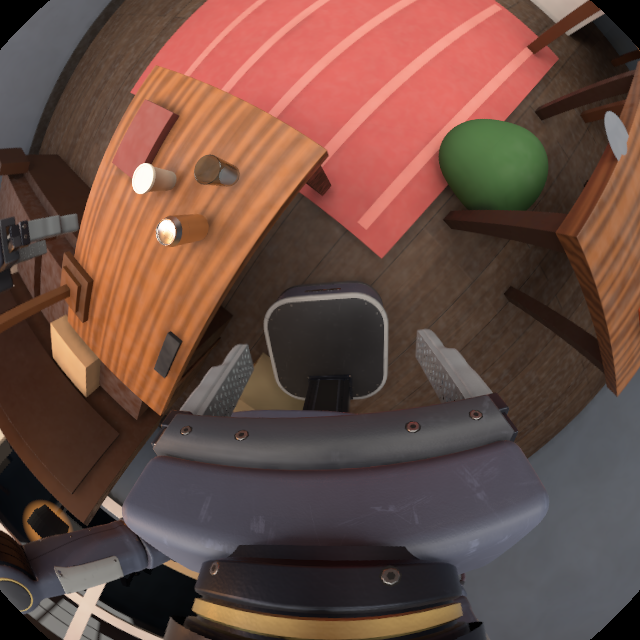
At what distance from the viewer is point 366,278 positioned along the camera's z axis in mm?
1098

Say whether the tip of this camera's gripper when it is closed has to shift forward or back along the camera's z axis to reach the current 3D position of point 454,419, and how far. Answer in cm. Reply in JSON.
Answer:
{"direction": "back", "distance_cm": 9.9}

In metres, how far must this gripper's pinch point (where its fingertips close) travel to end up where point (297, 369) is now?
0.89

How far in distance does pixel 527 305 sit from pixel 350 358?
828 mm

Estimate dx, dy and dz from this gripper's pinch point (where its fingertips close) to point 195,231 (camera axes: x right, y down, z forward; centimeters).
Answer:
(-26.8, -20.5, 29.8)

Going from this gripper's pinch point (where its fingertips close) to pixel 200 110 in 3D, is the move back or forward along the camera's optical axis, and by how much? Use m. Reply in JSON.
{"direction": "forward", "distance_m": 0.242}

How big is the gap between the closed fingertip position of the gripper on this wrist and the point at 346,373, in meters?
0.87

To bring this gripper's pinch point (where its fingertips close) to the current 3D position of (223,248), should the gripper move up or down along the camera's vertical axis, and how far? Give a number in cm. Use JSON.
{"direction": "up", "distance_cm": 18.5}

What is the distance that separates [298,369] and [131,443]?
0.88 m

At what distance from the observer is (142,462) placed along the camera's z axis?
1300 millimetres

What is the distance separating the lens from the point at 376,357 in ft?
3.15

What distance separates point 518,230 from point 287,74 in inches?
43.65

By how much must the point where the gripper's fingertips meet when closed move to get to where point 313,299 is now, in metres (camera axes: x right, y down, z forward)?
(-0.031, -0.094, 0.737)

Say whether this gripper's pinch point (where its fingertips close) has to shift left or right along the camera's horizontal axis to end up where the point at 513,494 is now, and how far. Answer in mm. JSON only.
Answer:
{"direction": "right", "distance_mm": 35}

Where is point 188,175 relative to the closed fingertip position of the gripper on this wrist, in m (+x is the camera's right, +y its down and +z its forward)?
(-0.319, -0.362, 0.311)

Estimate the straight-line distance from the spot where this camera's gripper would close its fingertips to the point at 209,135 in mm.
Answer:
581

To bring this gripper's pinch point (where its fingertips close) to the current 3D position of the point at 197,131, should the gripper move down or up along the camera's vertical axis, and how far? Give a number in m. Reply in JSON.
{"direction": "up", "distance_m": 0.464}

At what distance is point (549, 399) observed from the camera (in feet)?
4.06

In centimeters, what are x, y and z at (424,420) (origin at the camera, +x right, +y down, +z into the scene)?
(3.1, 2.9, 6.6)

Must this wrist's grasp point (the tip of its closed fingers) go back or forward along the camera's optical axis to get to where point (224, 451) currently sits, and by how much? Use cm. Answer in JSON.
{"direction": "back", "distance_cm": 10.0}
